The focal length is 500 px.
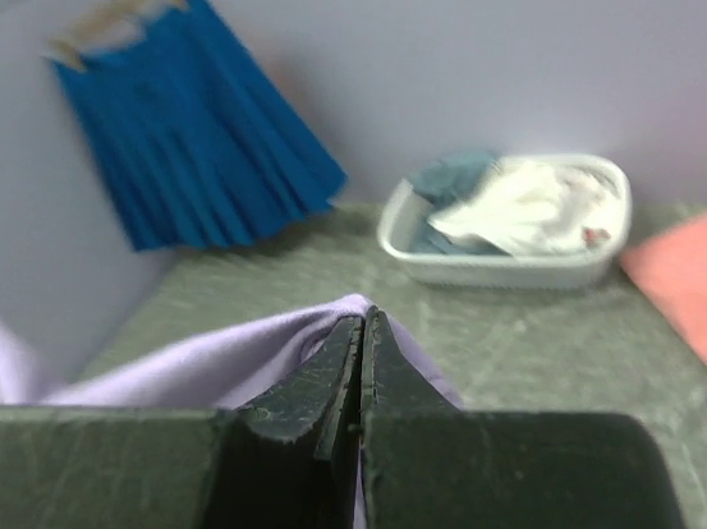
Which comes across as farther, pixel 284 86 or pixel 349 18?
pixel 284 86

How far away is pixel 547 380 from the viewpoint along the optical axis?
0.617 metres

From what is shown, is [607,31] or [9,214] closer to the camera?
[607,31]

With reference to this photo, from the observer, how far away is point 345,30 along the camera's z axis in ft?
2.567

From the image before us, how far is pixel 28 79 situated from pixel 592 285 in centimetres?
96.3

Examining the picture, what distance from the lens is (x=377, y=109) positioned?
33.97 inches

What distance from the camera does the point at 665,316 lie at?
608 mm

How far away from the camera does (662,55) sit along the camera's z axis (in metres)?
0.621

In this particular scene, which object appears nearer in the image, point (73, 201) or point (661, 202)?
point (661, 202)

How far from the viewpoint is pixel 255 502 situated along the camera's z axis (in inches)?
1.64

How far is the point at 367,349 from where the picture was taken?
0.359 ft

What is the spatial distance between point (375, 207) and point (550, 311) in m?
0.430

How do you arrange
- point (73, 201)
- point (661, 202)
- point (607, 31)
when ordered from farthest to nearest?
point (73, 201)
point (661, 202)
point (607, 31)

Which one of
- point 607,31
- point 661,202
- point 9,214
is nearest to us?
point 607,31

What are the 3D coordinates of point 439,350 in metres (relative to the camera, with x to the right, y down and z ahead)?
(0.121, 0.121, 0.704)

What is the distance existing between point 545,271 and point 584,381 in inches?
5.97

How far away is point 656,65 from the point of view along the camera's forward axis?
63.3 cm

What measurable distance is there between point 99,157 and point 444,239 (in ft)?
2.138

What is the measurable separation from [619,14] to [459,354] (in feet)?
1.599

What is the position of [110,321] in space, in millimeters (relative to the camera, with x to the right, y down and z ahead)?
(-479, 112, 1021)

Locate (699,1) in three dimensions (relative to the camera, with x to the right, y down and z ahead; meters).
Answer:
(0.411, -0.312, 0.565)

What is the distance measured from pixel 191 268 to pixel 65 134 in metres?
0.332

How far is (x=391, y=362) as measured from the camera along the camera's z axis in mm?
101
